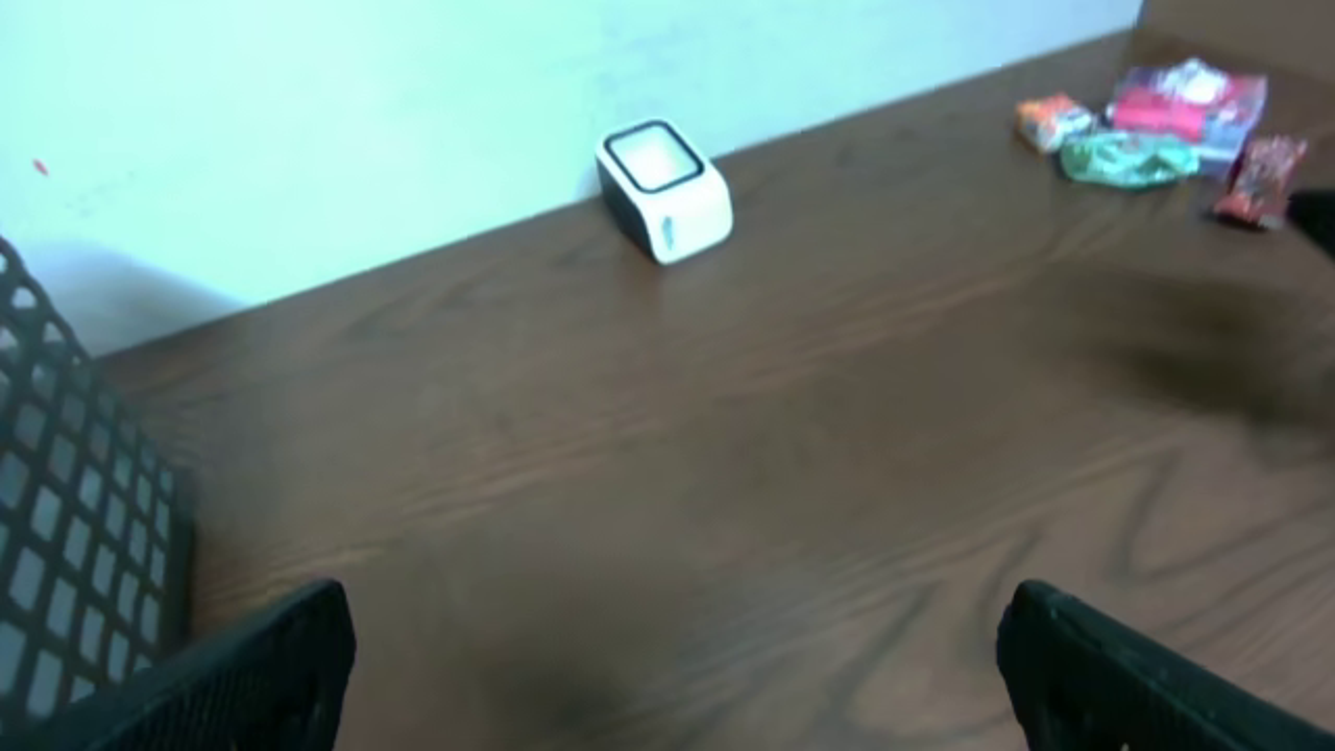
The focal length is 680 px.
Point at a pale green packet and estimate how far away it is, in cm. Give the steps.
Location: (1114, 157)
Opposite edges: (1130, 134), (1130, 188)
Size in pixels = 188 - 134 = 54 px
Physical size ~ 5.1 cm
Distance from the camera = focal length * physical size / size in pixels = 680 * 5.1 / 54 = 64.2 cm
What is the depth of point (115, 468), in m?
0.378
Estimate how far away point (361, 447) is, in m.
0.508
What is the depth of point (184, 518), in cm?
45.7
